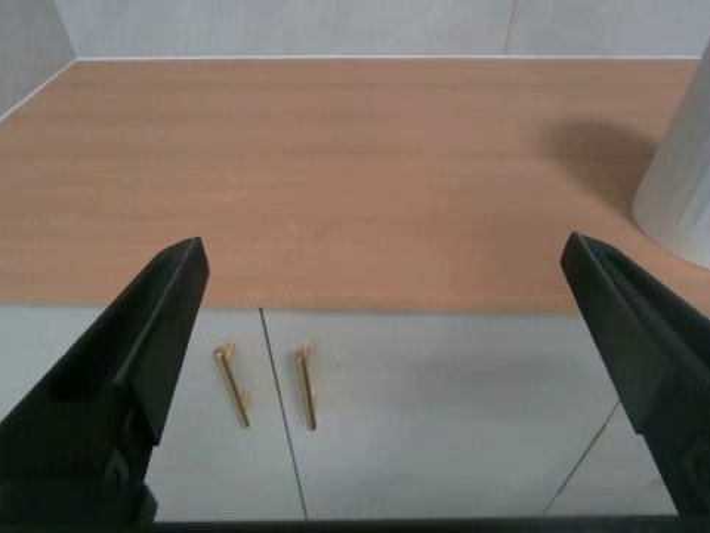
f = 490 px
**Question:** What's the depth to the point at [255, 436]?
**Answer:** 636 mm

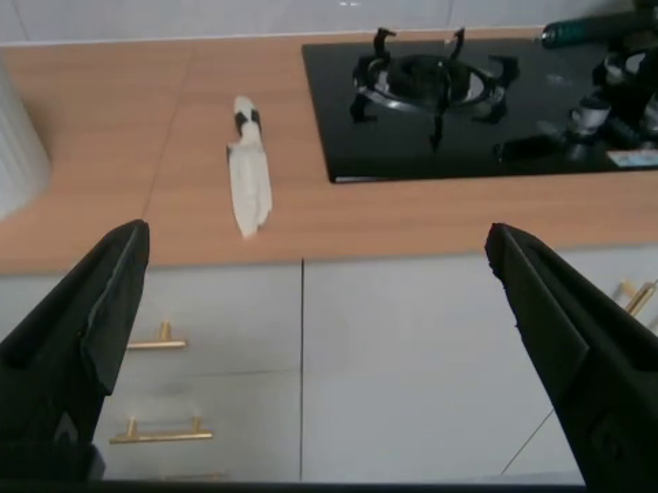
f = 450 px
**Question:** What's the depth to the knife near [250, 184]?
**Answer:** 423 mm

